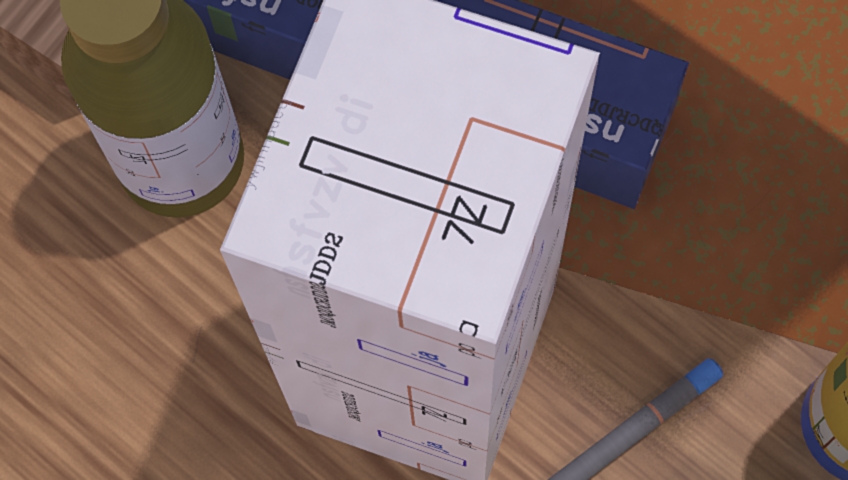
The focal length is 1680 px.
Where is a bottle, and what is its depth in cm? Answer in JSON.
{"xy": [154, 101], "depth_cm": 51.9}
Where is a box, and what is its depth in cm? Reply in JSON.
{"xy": [411, 225], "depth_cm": 39.5}
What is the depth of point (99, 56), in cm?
49.9
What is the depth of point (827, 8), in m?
0.630
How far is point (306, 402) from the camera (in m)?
0.537
